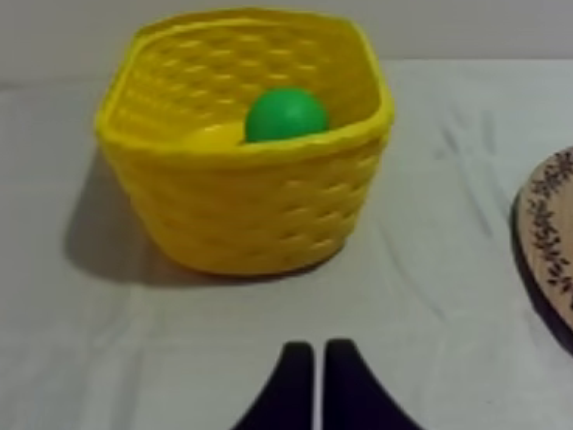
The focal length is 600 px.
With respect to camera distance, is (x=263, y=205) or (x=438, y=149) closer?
(x=263, y=205)

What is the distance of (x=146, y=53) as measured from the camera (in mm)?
482

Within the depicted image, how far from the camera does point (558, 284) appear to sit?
37.6cm

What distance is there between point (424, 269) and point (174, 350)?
0.589 ft

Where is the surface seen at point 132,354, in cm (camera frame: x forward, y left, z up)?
(36.7, 9.8, -8.9)

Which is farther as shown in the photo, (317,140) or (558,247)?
(558,247)

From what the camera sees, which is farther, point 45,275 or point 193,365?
point 45,275

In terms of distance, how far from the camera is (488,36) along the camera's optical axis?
26.53 inches

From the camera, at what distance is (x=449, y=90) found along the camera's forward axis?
2.047 feet

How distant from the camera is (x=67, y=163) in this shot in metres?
0.544

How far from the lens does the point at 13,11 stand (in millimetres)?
631

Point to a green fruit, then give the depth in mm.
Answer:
(288, 115), 475 mm

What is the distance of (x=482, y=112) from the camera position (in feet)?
1.921

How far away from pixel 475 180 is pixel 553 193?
6.8cm

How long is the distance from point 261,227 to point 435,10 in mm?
415

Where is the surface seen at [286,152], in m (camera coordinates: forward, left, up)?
(0.338, 0.000, 0.035)

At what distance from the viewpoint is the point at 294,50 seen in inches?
20.46

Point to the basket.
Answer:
(247,199)

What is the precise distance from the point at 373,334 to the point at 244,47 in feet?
0.941
